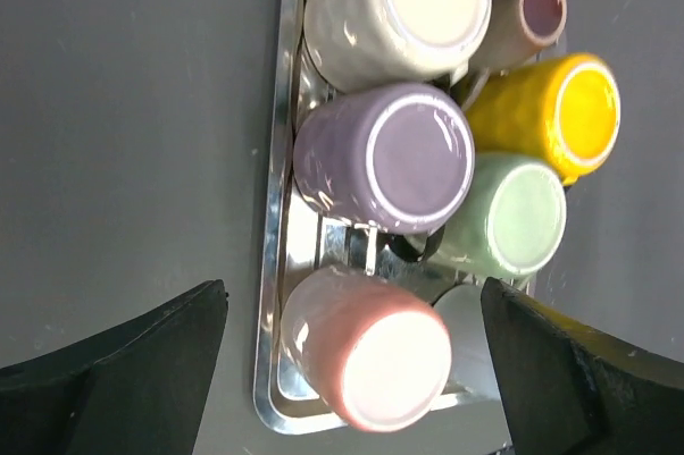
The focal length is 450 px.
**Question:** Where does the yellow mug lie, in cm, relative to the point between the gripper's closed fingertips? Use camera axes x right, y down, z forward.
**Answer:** (12.9, -9.8, 13.4)

